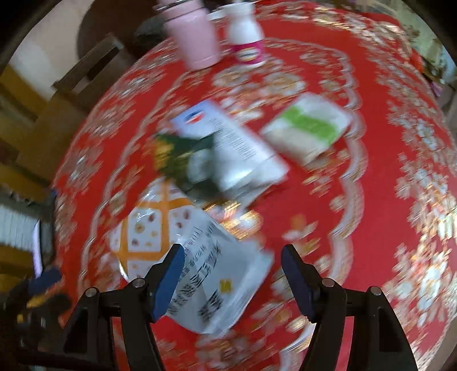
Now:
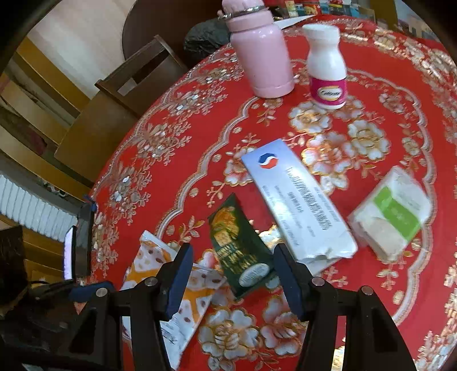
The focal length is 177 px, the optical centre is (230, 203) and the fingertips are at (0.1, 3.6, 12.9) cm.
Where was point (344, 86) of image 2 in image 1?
[262, 49]
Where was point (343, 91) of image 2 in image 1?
[260, 52]
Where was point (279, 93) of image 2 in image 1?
[207, 63]
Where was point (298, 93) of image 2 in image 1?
[224, 62]
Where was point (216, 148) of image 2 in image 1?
[153, 113]
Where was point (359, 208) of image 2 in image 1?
[269, 123]
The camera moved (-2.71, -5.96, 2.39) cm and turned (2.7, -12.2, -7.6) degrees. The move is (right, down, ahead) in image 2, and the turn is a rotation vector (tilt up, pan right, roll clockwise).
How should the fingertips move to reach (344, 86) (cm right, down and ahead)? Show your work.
In image 1: (262, 49)
Lens distortion: too large to triangulate
Depth ≈ 14.2 cm
Right of the camera ≈ 13.7 cm
Down from the camera ≈ -13.9 cm
Offset = (right, down, depth) − fingertips = (13.7, -13.9, 14.2) − (0.1, 3.6, 12.9) = (13.6, -17.5, 1.3) cm
Would closing now pinch that exact spot? no
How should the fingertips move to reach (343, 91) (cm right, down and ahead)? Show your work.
In image 1: (260, 52)
Lens distortion: too large to triangulate
Depth ≈ 14.7 cm
Right of the camera ≈ 13.6 cm
Down from the camera ≈ -13.4 cm
Offset = (right, down, depth) − fingertips = (13.6, -13.4, 14.7) − (0.1, 3.6, 12.9) = (13.5, -17.0, 1.8) cm
Would closing now pinch that exact spot? no
